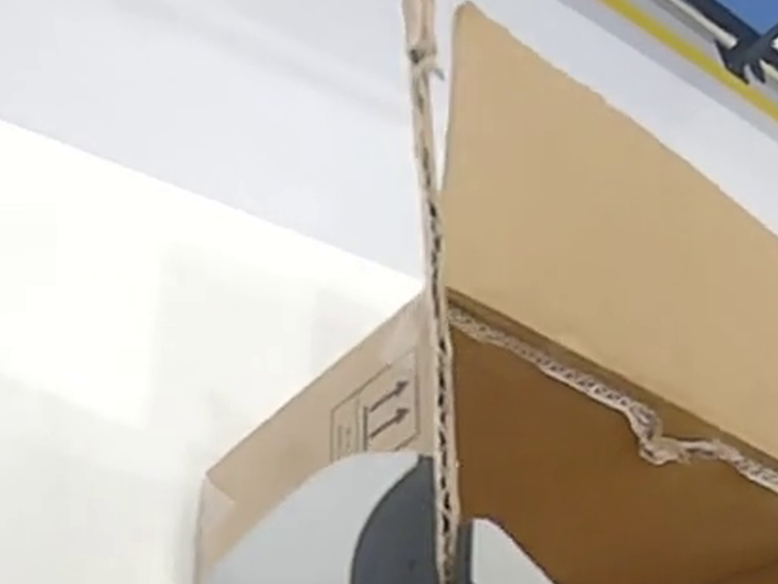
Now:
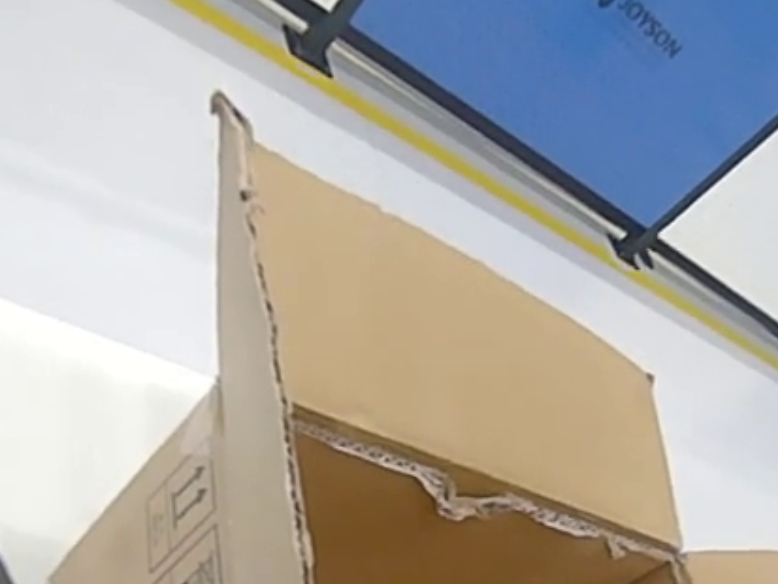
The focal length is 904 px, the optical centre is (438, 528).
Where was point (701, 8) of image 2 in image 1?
out of view
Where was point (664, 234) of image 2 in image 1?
out of view
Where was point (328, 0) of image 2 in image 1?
out of view
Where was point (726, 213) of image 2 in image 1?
out of view
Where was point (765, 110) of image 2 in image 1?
out of view
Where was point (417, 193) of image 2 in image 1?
out of view
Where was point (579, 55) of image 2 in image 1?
out of view
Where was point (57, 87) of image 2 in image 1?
out of view
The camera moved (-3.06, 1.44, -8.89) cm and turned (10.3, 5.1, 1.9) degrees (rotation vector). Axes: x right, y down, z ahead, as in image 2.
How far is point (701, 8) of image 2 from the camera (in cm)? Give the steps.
Same point in image 1: out of view, so can't triangulate
Depth ≈ 252.9 cm
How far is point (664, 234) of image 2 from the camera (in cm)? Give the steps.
Same point in image 1: out of view, so can't triangulate
Depth ≈ 327.0 cm
